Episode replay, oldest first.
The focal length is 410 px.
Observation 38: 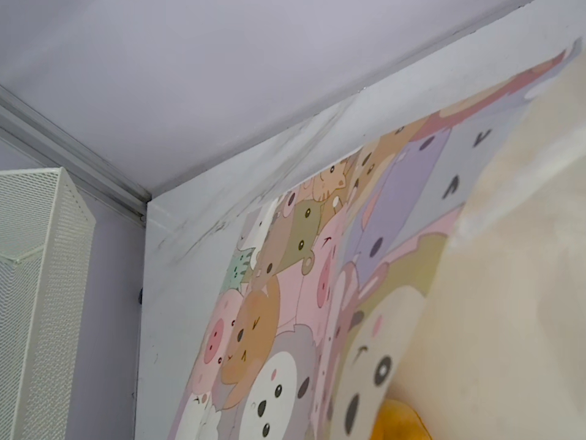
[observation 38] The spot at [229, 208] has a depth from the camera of 19.6in.
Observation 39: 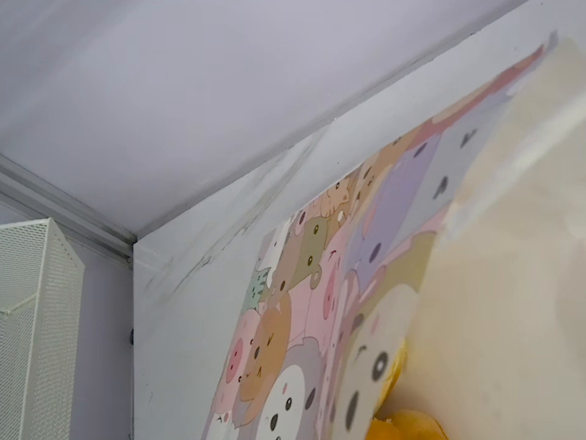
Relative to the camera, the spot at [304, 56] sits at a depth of 18.6in.
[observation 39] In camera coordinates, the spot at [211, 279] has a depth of 19.2in.
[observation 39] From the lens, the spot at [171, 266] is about 21.0in away.
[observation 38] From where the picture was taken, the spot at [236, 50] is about 18.3in away.
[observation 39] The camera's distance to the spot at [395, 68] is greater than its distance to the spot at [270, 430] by 14.1in.
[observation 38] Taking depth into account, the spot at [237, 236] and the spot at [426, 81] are 10.0in apart.
